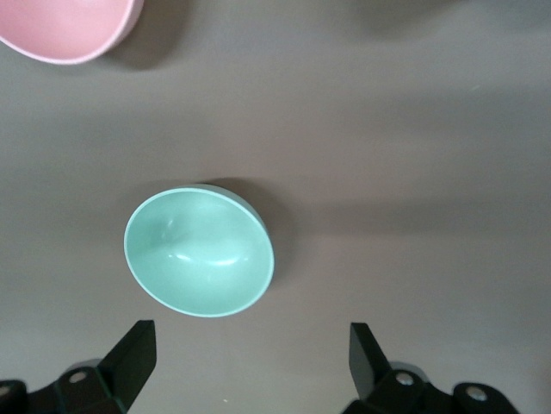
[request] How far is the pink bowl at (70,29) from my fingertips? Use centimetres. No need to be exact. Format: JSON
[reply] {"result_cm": 27}
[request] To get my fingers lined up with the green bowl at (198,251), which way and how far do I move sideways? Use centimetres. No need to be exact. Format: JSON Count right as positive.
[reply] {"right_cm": -7}
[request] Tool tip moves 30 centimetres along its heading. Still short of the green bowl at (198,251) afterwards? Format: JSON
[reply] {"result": false}
